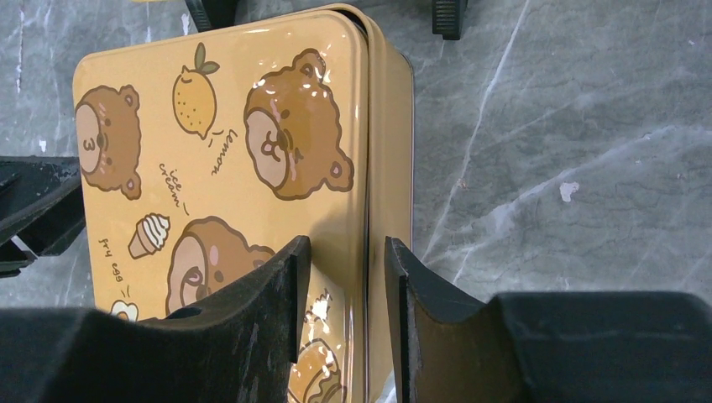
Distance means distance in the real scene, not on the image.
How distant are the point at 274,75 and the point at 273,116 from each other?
17 millimetres

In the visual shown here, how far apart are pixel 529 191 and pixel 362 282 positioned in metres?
0.095

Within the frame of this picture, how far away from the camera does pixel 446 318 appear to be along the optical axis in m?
0.064

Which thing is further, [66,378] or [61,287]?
[61,287]

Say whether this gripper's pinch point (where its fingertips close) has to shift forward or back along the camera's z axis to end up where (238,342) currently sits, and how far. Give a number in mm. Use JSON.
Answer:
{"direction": "back", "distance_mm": 84}

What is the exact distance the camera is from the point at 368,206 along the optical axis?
0.145 meters

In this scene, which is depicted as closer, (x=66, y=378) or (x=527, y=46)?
(x=66, y=378)

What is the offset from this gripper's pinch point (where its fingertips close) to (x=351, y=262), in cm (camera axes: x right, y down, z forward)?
(0.1, 0.6, -0.6)

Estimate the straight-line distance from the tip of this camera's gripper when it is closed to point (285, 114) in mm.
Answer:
61

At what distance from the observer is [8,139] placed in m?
0.367

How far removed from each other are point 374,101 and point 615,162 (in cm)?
11.3

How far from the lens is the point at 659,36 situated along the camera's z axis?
15.5 centimetres

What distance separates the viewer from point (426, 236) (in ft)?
0.652

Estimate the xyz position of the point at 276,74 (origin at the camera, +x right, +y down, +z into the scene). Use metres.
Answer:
(-0.037, -0.054, 0.155)

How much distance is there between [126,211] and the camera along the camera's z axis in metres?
0.202

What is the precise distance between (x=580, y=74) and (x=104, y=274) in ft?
0.914

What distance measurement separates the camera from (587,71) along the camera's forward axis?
0.545ft

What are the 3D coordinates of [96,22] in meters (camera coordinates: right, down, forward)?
(-0.225, -0.150, 0.305)

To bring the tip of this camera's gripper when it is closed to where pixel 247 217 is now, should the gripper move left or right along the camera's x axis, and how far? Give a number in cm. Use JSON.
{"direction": "left", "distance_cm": 4.7}

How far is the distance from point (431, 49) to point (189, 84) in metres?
0.125

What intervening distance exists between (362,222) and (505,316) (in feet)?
0.351

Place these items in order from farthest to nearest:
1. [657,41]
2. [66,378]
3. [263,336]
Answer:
[657,41], [263,336], [66,378]

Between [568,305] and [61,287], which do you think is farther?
[61,287]

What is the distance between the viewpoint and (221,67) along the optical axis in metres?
0.166

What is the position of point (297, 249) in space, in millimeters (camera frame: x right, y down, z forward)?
(-23, 18, 132)

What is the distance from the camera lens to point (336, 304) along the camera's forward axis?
0.479 feet

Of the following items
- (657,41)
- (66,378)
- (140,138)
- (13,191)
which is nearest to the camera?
(66,378)
